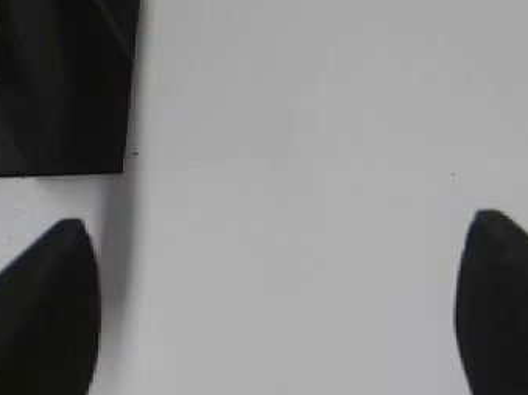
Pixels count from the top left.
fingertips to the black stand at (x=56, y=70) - 11.6 inches
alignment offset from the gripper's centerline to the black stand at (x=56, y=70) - left 4.3 inches, down 2.6 inches
